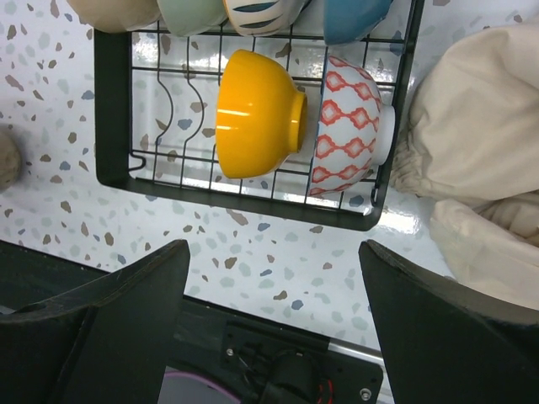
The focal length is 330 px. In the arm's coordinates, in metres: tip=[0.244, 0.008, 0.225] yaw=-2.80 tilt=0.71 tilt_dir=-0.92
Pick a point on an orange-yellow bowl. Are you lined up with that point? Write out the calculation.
Orange-yellow bowl: at (261, 104)
Spot straight below the gripper: (313, 198)
Gap right in the image ≈ -0.039 m
Gap up in the image ≈ 0.072 m
Image right, in the arm's axes = (cos(yaw), sin(yaw)) = (cos(-2.80), sin(-2.80)) = (-0.942, -0.335)
Image up, in the arm's axes = (-sin(yaw), cos(yaw)) = (0.335, -0.942)
Move = gap right · image right + gap up · image up = -0.039 · (-0.942, -0.335) + 0.072 · (0.335, -0.942) = (0.061, -0.055) m
Target = tip + move = (0.244, 0.008) + (0.061, -0.055) = (0.305, -0.047) m
Length of the move = √(0.061² + (-0.055)²) = 0.082 m
Lined up (within 0.02 m)? 0.082 ≥ 0.02, so no
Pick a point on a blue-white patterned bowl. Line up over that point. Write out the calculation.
Blue-white patterned bowl: at (253, 17)
Spot straight below the gripper: (313, 198)
Gap right in the image ≈ -0.049 m
Gap up in the image ≈ 0.139 m
Image right, in the arm's axes = (cos(yaw), sin(yaw)) = (cos(-2.80), sin(-2.80)) = (-0.942, -0.335)
Image up, in the arm's axes = (-sin(yaw), cos(yaw)) = (0.335, -0.942)
Move = gap right · image right + gap up · image up = -0.049 · (-0.942, -0.335) + 0.139 · (0.335, -0.942) = (0.093, -0.115) m
Target = tip + move = (0.244, 0.008) + (0.093, -0.115) = (0.337, -0.107) m
Length of the move = √(0.093² + (-0.115)²) = 0.148 m
Lined up before the move (within 0.02 m)? 0.148 ≥ 0.02, so no
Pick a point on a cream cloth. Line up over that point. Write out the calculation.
Cream cloth: at (468, 151)
Spot straight below the gripper: (313, 198)
Gap right in the image ≈ 0.117 m
Gap up in the image ≈ 0.038 m
Image right, in the arm's axes = (cos(yaw), sin(yaw)) = (cos(-2.80), sin(-2.80)) = (-0.942, -0.335)
Image up, in the arm's axes = (-sin(yaw), cos(yaw)) = (0.335, -0.942)
Move = gap right · image right + gap up · image up = 0.117 · (-0.942, -0.335) + 0.038 · (0.335, -0.942) = (-0.097, -0.075) m
Target = tip + move = (0.244, 0.008) + (-0.097, -0.075) = (0.147, -0.067) m
Length of the move = √((-0.097)² + (-0.075)²) = 0.123 m
Lined up before the move (within 0.02 m)? 0.123 ≥ 0.02, so no
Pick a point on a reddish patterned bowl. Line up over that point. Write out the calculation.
Reddish patterned bowl: at (356, 124)
Spot straight below the gripper: (313, 198)
Gap right in the image ≈ 0.031 m
Gap up in the image ≈ 0.058 m
Image right, in the arm's axes = (cos(yaw), sin(yaw)) = (cos(-2.80), sin(-2.80)) = (-0.942, -0.335)
Image up, in the arm's axes = (-sin(yaw), cos(yaw)) = (0.335, -0.942)
Move = gap right · image right + gap up · image up = 0.031 · (-0.942, -0.335) + 0.058 · (0.335, -0.942) = (-0.010, -0.065) m
Target = tip + move = (0.244, 0.008) + (-0.010, -0.065) = (0.234, -0.057) m
Length of the move = √((-0.010)² + (-0.065)²) = 0.066 m
Lined up before the move (within 0.02 m)? 0.066 ≥ 0.02, so no
